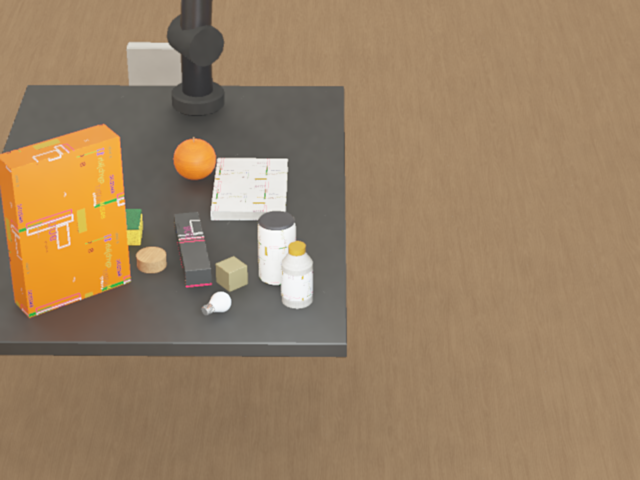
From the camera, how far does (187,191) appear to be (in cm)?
305.0

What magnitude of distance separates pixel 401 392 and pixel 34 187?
4.014ft

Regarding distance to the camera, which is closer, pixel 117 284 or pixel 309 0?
pixel 117 284

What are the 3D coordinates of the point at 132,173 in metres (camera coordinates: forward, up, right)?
(3.110, 0.133, -0.376)

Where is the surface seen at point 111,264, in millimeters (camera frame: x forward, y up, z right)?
(2735, -43, -368)

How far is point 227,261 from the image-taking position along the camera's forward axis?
2763 millimetres

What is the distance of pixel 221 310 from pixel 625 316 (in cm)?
141.1

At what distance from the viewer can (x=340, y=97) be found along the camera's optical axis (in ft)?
11.137

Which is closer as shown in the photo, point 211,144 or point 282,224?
point 282,224

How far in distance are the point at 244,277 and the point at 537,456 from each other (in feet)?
2.984

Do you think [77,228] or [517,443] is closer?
[77,228]

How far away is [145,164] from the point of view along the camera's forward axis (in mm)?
3141

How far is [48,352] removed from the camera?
2635mm

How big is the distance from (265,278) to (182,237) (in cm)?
18.6

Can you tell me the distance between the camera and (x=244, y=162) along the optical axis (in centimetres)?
310.9

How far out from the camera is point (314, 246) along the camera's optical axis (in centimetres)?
287.9

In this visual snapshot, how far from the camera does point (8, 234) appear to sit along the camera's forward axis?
8.656 ft
